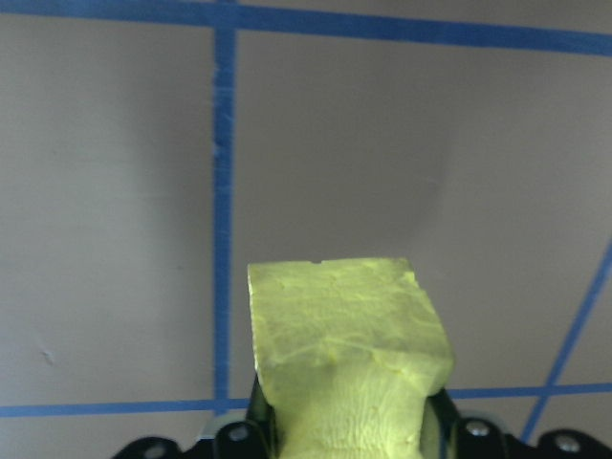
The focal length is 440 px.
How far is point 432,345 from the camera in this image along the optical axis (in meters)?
0.128

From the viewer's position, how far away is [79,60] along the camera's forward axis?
0.633ft

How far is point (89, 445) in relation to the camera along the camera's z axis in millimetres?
304

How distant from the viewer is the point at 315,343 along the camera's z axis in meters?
0.129

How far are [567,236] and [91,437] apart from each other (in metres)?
0.337

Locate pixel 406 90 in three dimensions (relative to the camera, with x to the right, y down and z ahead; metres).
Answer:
(0.047, -0.067, 0.215)

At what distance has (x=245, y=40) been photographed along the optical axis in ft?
0.646

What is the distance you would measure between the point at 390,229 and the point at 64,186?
0.172 m

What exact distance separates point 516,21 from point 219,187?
0.164m

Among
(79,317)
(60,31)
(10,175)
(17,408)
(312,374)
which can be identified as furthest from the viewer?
(17,408)

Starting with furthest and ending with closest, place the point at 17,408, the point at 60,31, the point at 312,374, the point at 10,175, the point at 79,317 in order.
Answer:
1. the point at 17,408
2. the point at 79,317
3. the point at 10,175
4. the point at 60,31
5. the point at 312,374

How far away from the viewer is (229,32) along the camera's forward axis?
19.5 cm

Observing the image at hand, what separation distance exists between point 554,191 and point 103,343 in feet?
0.916

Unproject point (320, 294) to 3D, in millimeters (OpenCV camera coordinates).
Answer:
(3, 23, 151)

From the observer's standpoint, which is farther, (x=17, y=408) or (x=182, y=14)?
(x=17, y=408)

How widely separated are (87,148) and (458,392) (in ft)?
0.946

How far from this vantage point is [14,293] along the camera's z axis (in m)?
0.243

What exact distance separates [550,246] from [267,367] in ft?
0.712

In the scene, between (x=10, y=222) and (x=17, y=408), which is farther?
(x=17, y=408)

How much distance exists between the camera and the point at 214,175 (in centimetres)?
22.5

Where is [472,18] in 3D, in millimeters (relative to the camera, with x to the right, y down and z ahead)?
(74, -96, 203)

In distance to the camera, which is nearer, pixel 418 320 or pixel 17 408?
pixel 418 320

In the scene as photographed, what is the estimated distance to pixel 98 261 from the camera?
0.240m
